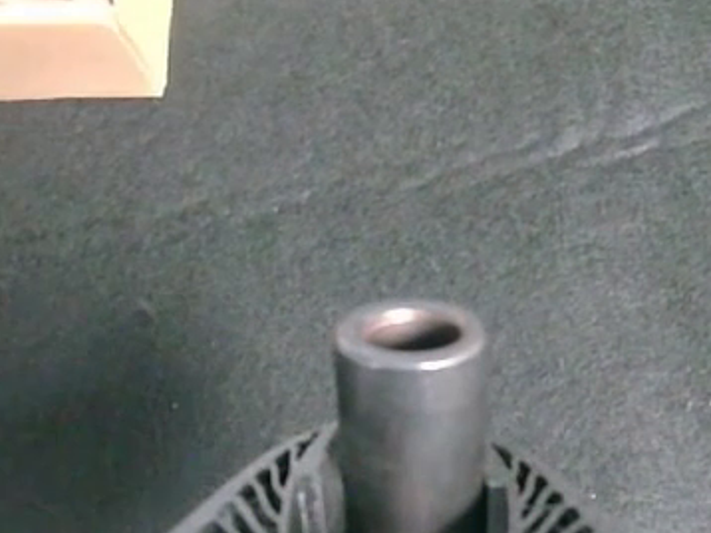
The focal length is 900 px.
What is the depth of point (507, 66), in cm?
27.3
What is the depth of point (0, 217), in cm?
26.7
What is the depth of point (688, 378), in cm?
24.4
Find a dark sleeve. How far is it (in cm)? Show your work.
Position in the image: (412, 416)
Endpoints: (334, 452), (485, 454)
Apparent size = √((485 − 334)² + (454 − 452)²) = 151 px
True size ≈ 2.0 cm
Depth = focal length × true size / apparent size = 900 × 2.0 / 151 = 11.9 cm
